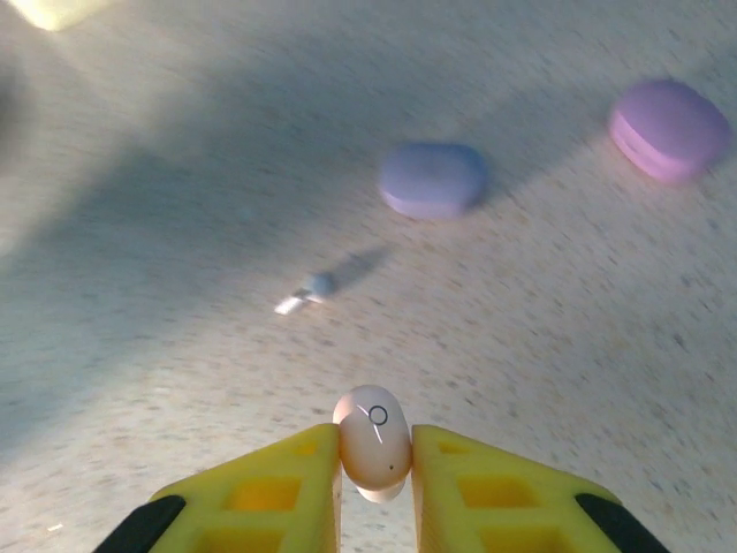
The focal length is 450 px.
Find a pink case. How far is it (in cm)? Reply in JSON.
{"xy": [666, 127], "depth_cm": 23.0}
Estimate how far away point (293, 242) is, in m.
0.279
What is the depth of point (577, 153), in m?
0.263
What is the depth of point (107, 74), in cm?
37.8
